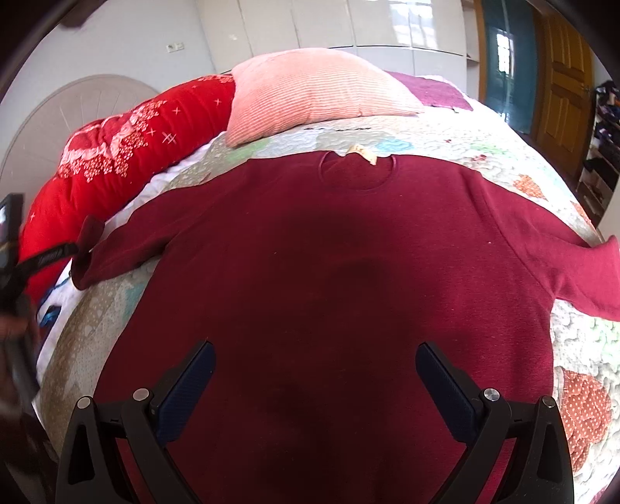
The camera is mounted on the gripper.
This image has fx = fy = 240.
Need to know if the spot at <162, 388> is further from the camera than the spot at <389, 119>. No.
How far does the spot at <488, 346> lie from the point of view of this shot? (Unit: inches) 3.9
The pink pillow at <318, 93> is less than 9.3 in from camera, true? No.
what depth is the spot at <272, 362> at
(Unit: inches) 4.9
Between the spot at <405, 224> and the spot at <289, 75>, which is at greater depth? spot at <289, 75>
